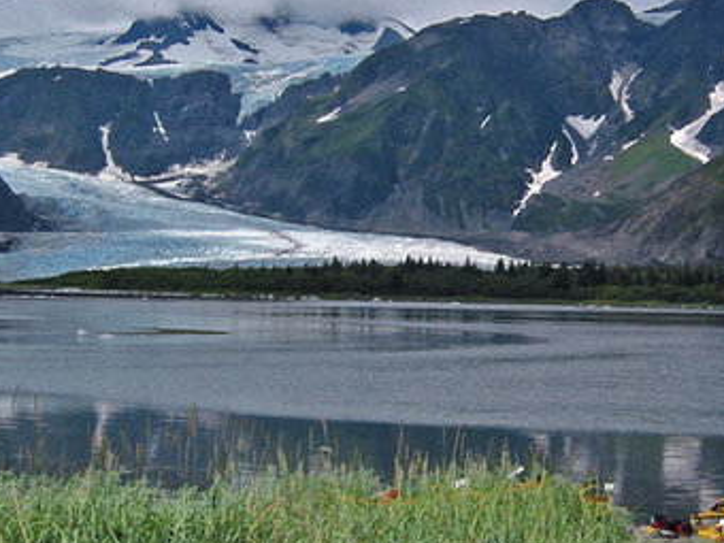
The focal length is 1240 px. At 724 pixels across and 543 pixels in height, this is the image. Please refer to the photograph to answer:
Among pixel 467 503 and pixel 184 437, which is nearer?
pixel 467 503

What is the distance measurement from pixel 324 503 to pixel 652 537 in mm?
13579

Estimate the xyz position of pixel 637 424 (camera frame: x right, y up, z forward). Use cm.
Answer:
(1268, -709, 5593)

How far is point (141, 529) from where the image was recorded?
16.0 metres

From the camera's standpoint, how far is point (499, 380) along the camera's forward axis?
74998 millimetres

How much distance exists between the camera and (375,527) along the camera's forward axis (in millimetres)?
17095

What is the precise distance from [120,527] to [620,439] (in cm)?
3834

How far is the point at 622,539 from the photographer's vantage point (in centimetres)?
1975

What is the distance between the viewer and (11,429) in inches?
1906

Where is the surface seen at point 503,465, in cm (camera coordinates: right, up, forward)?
(283, -388, 2448)

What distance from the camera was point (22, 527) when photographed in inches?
612

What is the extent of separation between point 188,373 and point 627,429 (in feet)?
103

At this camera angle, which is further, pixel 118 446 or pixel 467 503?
pixel 118 446

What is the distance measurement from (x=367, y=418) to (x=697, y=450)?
49.8 feet

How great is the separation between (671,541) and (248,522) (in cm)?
1616

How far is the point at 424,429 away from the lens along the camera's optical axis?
5357 centimetres

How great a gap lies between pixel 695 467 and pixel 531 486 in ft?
72.7

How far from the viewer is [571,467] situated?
4305 cm

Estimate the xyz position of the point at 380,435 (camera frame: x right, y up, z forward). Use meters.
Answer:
(0.78, -6.79, 51.03)

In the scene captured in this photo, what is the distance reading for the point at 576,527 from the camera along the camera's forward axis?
19093 mm
